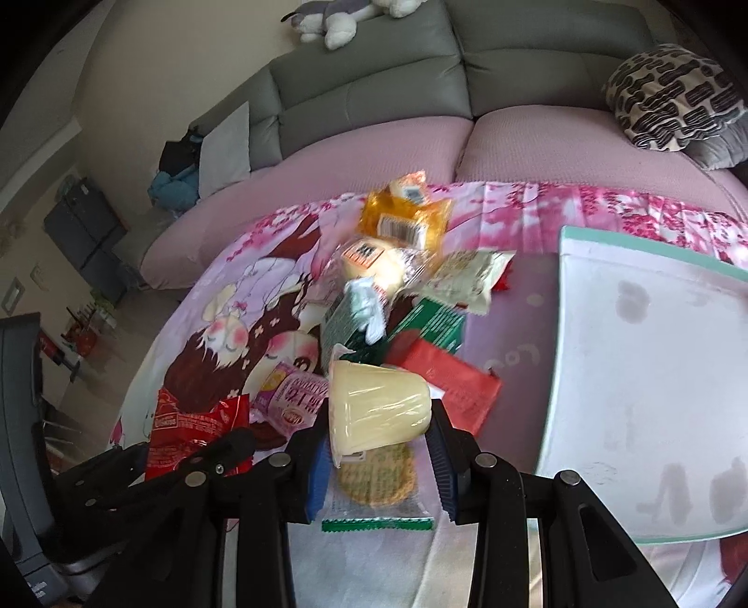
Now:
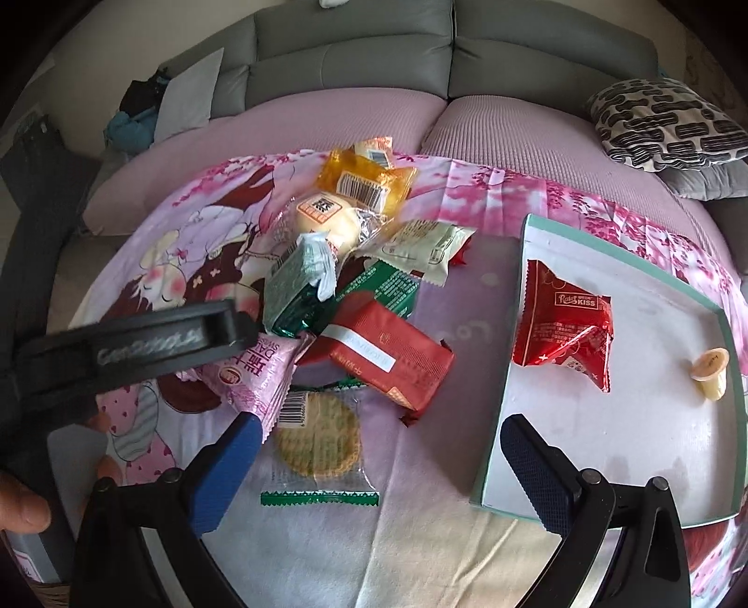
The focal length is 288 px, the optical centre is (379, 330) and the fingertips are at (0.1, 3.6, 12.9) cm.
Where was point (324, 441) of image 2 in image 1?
[381, 472]
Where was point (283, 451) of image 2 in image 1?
[343, 483]
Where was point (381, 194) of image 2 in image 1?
[420, 231]
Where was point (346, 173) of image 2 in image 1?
[384, 216]
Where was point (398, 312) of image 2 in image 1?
[445, 347]
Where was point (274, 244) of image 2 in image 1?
[327, 291]
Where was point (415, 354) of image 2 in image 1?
[462, 385]
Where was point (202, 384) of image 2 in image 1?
[268, 425]
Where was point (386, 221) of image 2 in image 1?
[429, 257]
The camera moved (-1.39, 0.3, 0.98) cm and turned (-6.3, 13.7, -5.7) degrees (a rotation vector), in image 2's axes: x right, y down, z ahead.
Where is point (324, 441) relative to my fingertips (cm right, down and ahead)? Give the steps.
Match in image 1: (381, 472)
Lens distortion: too large to triangulate
Estimated depth ≈ 14.7 cm
Right of the camera ≈ -3.0 cm
Down from the camera ≈ 6.1 cm
From the fingertips = (right, down, depth) − fingertips = (-3.0, 6.1, 14.7) − (0.1, 3.6, 12.9) = (-3.1, 2.5, 1.8) cm
Would closing now pinch that exact spot? no
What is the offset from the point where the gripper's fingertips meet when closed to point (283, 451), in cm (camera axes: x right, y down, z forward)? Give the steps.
Match in image 1: (343, 483)
Lens distortion: too large to triangulate
Estimated depth ≈ 14.4 cm
Right of the camera ≈ -5.3 cm
Down from the camera ≈ 6.7 cm
From the fingertips = (right, down, depth) − fingertips = (-5.3, 6.7, 14.4) − (0.1, 3.6, 12.9) = (-5.4, 3.1, 1.5) cm
Would closing now pinch that exact spot? no
